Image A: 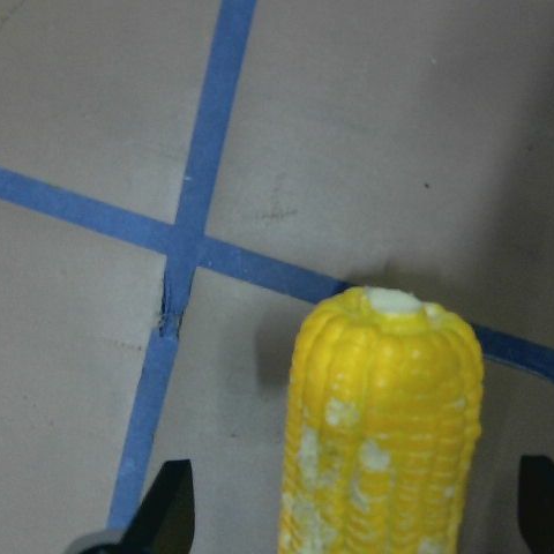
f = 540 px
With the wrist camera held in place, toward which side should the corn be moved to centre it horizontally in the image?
left
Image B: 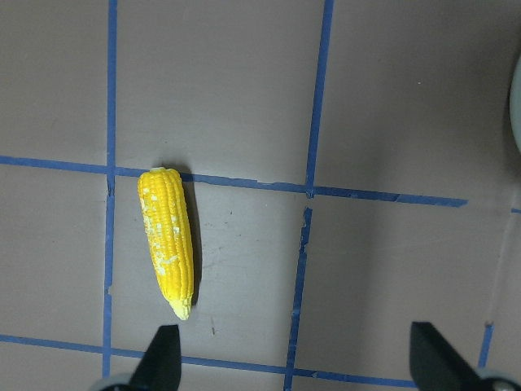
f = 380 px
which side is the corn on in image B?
left
